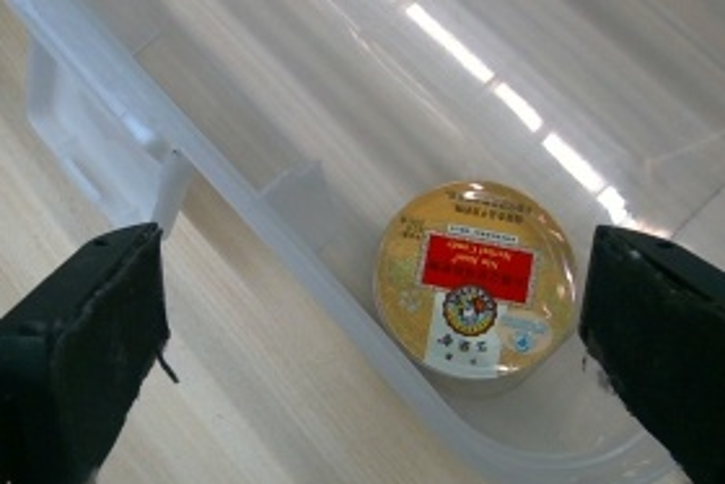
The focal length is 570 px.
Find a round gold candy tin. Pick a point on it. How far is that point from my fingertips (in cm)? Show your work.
Where the fingertips would meet: pixel (369, 255), depth ≈ 11.2 cm
Round gold candy tin: pixel (477, 293), depth ≈ 19.3 cm
Ahead = object depth − fingertip depth = 19.3 − 11.2 = 8.1 cm
Right of the fingertips ≈ 4.3 cm
Down from the fingertips ≈ 1.8 cm
Distance = √(ahead² + right² + down²) = √(8.1² + 4.3² + 1.8²) = 9.3 cm
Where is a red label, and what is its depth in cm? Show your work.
Location: (464, 262)
Edges: (426, 258), (528, 278)
Size in the image = √((528 − 426)² + (278 − 258)²) = 104 px
Physical size ≈ 3.5 cm
Distance = focal length × physical size ÷ size in the image = 570 × 3.5 ÷ 104 = 19.2 cm
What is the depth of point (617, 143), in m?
0.228
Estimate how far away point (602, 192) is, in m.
0.225
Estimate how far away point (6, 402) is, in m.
0.064
